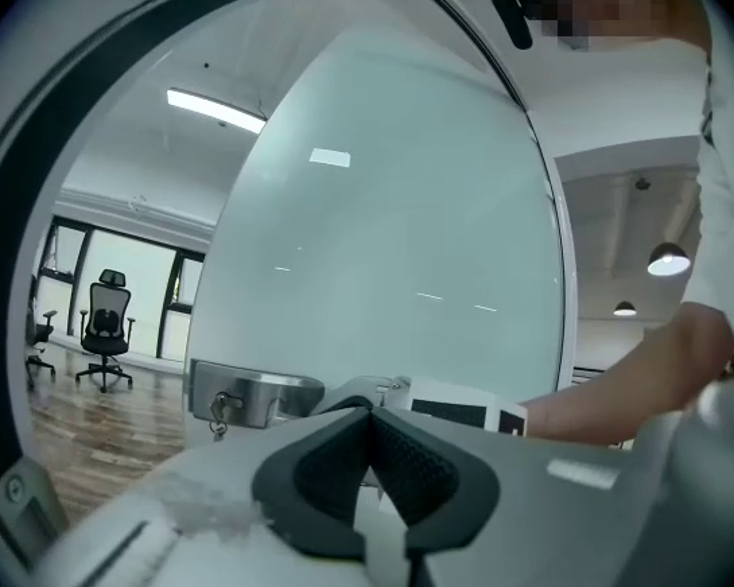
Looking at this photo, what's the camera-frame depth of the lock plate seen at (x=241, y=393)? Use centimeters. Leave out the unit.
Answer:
20.8
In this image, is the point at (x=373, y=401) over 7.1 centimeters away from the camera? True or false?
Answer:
True
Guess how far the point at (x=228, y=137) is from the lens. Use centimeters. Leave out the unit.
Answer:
204.9
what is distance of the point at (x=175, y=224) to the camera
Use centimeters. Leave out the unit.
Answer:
198.3
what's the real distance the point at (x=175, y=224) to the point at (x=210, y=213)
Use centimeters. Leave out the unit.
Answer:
50.9
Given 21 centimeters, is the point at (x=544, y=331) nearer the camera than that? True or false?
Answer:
False
